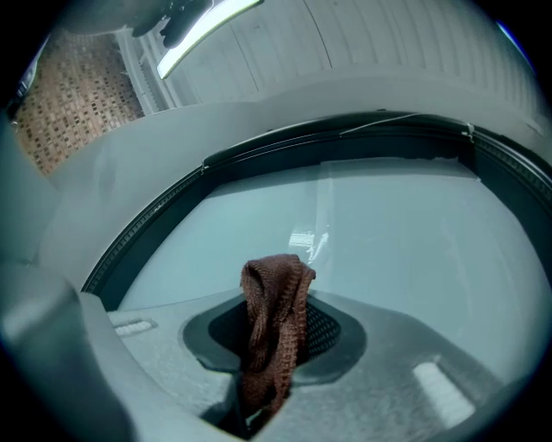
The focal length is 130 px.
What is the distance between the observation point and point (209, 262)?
185 mm

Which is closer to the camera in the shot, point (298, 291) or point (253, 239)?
point (298, 291)

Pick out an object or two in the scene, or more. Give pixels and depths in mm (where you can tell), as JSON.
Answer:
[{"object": "glass", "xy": [406, 241]}, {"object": "cloth", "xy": [274, 328], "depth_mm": 71}]

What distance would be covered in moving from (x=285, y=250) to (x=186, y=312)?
0.15 metres

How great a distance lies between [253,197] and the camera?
30.1 cm

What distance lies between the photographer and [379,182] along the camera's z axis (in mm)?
198

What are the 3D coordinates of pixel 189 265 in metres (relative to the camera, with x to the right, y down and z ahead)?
(-0.151, 0.077, 0.193)

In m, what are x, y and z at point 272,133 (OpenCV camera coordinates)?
(-0.012, -0.239, 0.318)

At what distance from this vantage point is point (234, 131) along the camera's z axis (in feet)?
2.27

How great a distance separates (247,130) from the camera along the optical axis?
81.1cm

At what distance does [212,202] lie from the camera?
0.37m

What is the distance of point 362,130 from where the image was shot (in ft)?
0.72

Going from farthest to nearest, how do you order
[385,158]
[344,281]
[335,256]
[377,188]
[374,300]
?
1. [385,158]
2. [377,188]
3. [335,256]
4. [344,281]
5. [374,300]

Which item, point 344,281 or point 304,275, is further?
point 344,281

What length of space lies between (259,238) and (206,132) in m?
0.64

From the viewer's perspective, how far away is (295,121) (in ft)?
3.28

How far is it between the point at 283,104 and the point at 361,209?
1.26 meters

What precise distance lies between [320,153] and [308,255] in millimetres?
281
